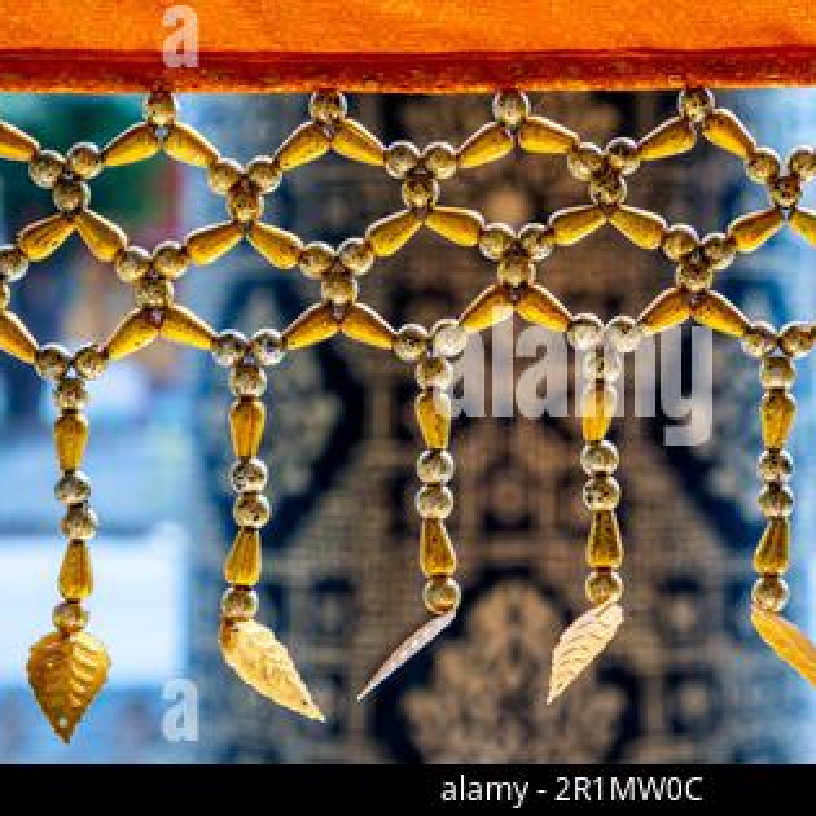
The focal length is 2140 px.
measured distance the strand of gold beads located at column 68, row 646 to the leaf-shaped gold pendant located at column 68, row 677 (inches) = 0.3
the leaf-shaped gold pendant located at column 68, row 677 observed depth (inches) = 17.1
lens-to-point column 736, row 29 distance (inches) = 17.4
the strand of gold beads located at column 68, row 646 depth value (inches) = 17.3
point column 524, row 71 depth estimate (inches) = 17.3
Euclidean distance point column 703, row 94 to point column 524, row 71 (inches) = 1.5
